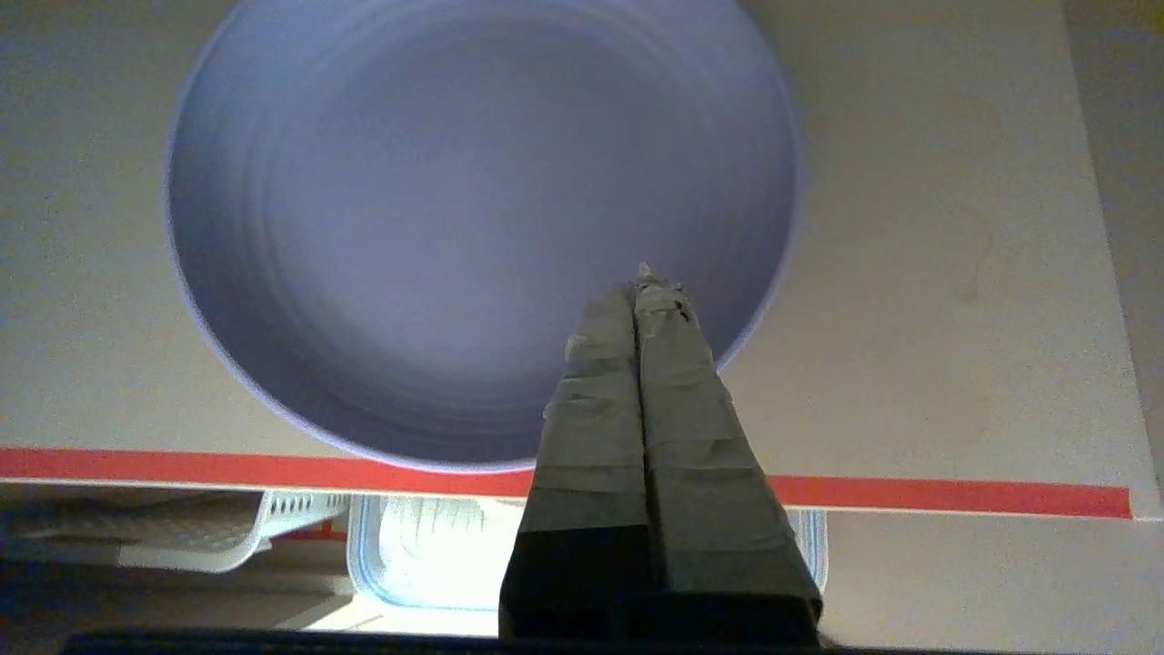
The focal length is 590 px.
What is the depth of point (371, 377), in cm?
18.8
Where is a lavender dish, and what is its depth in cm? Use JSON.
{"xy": [472, 226], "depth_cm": 20.9}
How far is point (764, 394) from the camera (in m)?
0.197
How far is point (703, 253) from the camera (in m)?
0.202
